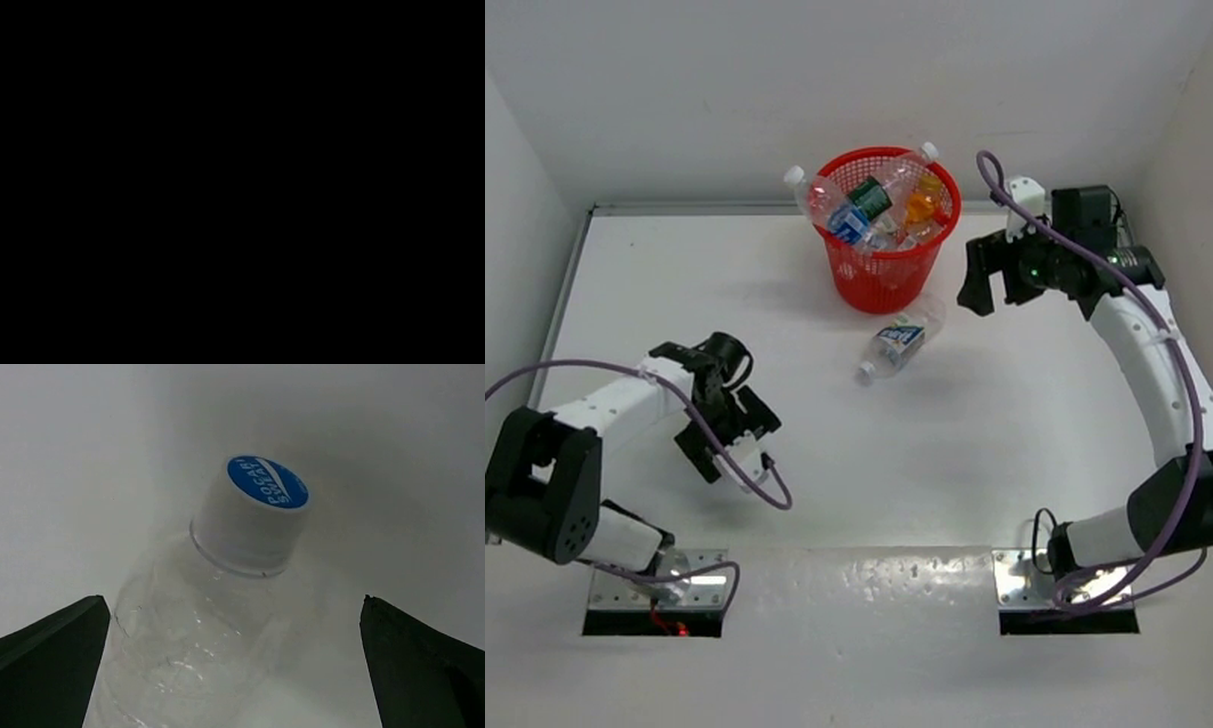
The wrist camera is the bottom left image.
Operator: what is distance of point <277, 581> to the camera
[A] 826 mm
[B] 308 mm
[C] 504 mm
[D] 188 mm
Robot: D
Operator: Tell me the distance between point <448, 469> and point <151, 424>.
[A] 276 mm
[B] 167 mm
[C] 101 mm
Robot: C
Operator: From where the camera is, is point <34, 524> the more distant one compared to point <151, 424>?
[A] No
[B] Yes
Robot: B
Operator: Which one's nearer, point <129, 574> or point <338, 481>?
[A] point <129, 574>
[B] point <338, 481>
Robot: B
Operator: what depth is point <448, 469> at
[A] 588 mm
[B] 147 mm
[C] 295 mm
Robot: B
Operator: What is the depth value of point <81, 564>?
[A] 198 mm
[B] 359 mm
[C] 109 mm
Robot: A
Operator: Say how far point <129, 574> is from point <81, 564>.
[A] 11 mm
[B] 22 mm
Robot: B
